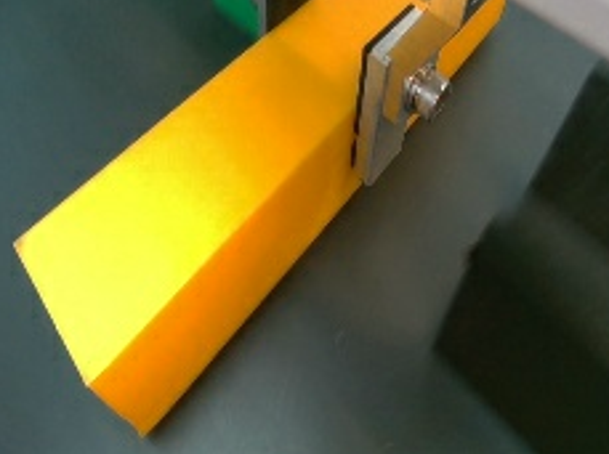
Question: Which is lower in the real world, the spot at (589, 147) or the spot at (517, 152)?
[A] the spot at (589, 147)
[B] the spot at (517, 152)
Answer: B

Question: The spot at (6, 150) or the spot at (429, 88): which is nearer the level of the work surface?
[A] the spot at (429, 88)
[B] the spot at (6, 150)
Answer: B

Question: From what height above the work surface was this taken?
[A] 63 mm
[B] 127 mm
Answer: B

